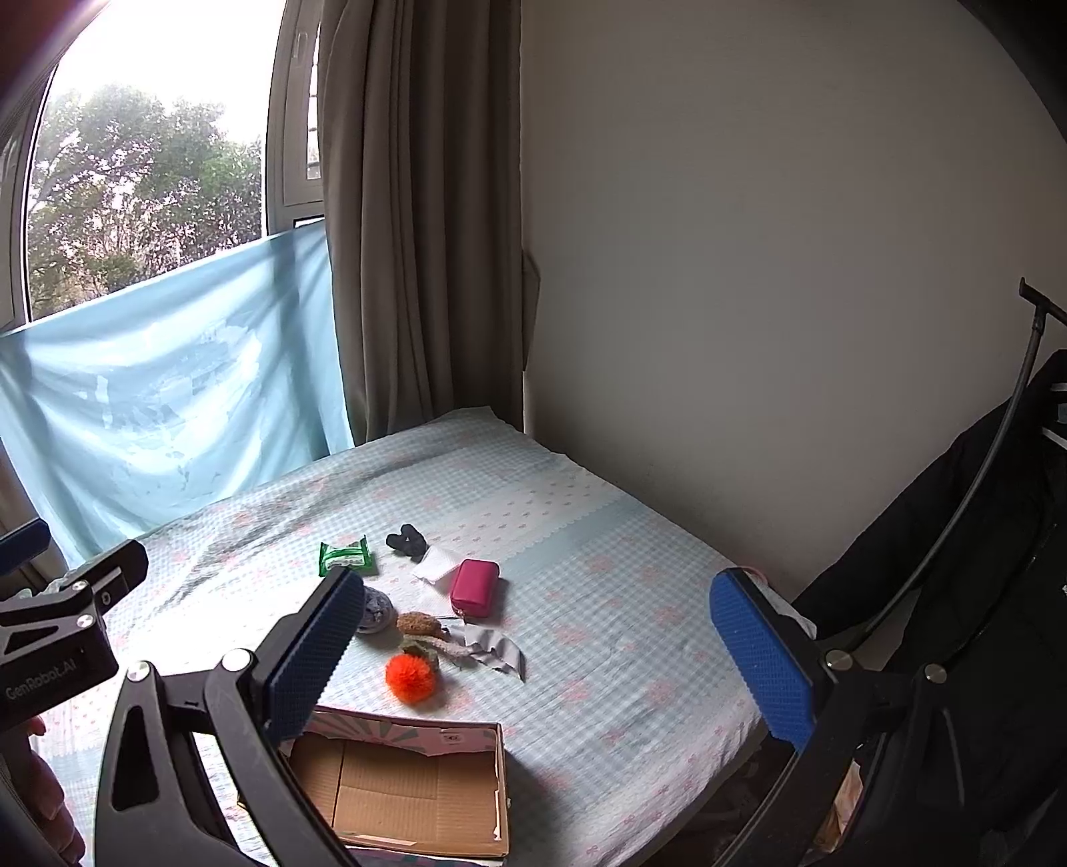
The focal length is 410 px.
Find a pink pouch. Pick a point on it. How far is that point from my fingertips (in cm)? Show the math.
Where the fingertips would meet: pixel (538, 568), depth ≈ 12.9 cm
Pink pouch: pixel (475, 587), depth ≈ 63.0 cm
Forward = object depth − fingertip depth = 63.0 − 12.9 = 50.1 cm
Right of the fingertips ≈ -9.6 cm
Down from the fingertips ≈ 17.6 cm
Straight-line distance = √(forward² + right² + down²) = √(50.1² + (-9.6)² + 17.6²) = 54.0 cm
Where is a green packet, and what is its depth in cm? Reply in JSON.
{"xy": [345, 557], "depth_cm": 67.4}
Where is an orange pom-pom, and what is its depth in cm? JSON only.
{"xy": [410, 676], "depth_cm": 48.0}
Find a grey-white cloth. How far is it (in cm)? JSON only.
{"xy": [493, 651], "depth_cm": 56.9}
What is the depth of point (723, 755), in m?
0.397
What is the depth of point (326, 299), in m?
0.986
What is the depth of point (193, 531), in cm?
68.7
